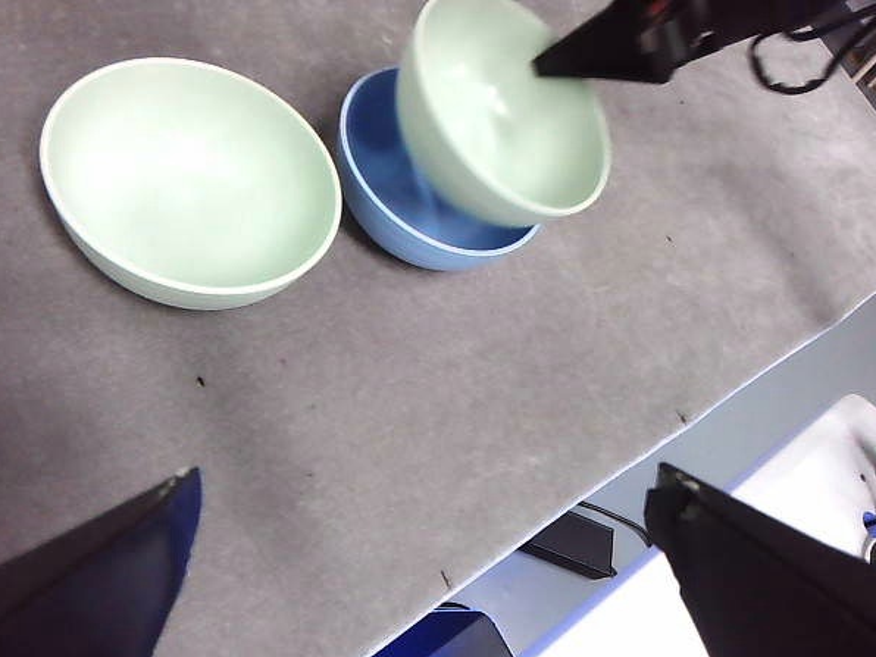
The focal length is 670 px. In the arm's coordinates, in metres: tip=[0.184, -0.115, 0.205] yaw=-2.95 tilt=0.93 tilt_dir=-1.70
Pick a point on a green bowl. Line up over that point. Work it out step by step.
Green bowl: at (510, 143)
Where the gripper would land: (249, 622)
Gap right in the picture ≈ 0.123 m
Gap up in the picture ≈ 0.295 m
Picture right, in the arm's axes = (cos(yaw), sin(yaw)) = (cos(-2.95), sin(-2.95)) = (-0.982, -0.190)
Picture up, in the arm's axes = (-sin(yaw), cos(yaw)) = (0.190, -0.982)
Move = gap right * picture right + gap up * picture up = 0.123 * (-0.982, -0.190) + 0.295 * (0.190, -0.982) = (-0.065, -0.313) m
New position = tip + move = (0.184, -0.115) + (-0.065, -0.313) = (0.119, -0.428) m
Distance to move = sqrt((-0.065)^2 + (-0.313)^2) = 0.320 m
Lined up already (within 0.02 m)? 0.320 >= 0.02, so no
